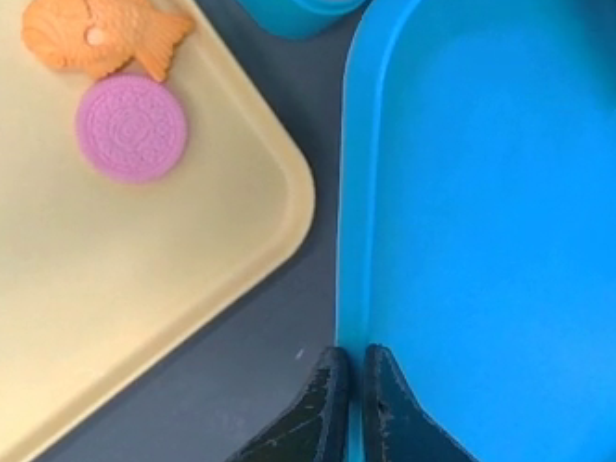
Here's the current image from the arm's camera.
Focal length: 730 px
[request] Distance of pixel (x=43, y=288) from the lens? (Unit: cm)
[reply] 30.9 centimetres
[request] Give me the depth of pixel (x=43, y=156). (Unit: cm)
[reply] 30.7 centimetres
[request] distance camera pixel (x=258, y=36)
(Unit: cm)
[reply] 33.0 centimetres
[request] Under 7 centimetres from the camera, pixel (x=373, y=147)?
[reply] nope
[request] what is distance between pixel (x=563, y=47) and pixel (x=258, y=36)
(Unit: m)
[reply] 0.193 metres
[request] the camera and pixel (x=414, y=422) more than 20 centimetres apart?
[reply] nope
